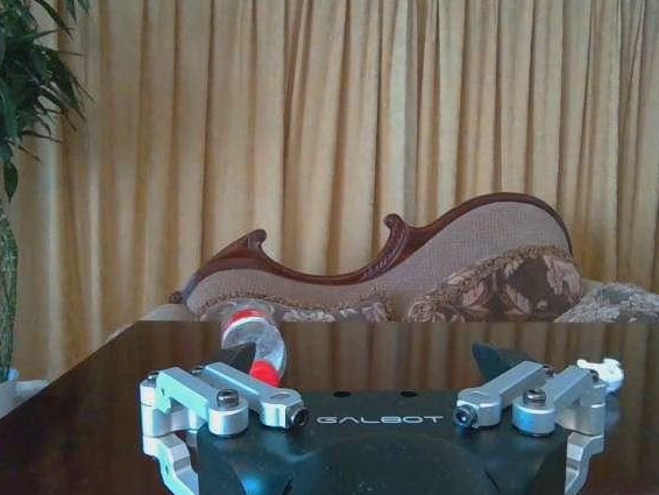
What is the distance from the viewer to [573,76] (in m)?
2.487

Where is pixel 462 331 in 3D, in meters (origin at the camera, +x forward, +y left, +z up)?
(0.664, -0.195, -0.122)

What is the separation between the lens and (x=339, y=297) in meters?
1.797

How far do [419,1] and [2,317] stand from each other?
2380 mm

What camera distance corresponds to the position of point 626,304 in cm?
150.1

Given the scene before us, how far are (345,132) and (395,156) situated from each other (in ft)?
0.957

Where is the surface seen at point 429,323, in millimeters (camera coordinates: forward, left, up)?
(698, -153, -115)

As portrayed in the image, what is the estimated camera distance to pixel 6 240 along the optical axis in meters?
1.712

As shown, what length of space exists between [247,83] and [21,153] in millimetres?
1131

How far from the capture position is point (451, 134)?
243.6cm

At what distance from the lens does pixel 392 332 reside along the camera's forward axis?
25.62 inches

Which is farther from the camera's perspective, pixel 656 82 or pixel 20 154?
pixel 656 82

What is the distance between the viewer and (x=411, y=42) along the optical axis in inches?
93.06

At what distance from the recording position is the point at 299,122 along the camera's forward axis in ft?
7.803

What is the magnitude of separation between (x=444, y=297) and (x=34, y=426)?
1.456 m

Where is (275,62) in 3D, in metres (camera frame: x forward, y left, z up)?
(2.309, 0.271, 0.935)

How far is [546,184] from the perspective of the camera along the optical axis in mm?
2496

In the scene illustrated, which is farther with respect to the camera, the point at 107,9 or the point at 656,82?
the point at 656,82

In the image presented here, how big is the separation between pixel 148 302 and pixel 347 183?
1194 mm

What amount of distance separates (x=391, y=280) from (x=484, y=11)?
1.614 m
